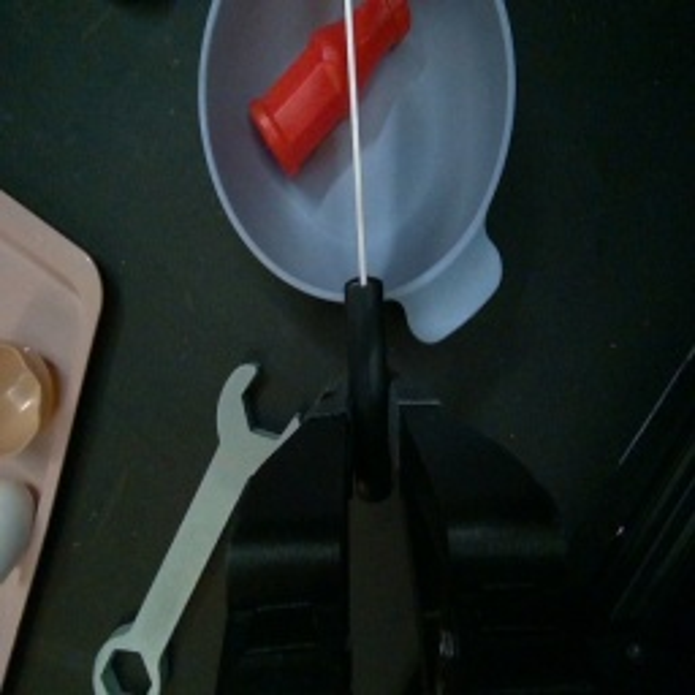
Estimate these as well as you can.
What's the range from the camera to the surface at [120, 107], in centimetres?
19.1
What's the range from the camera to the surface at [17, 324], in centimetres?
19.6
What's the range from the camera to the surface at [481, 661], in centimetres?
6.6
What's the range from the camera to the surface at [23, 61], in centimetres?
19.2
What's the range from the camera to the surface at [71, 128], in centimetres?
19.2
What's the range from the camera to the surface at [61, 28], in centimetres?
19.1
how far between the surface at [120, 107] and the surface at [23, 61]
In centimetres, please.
4.8
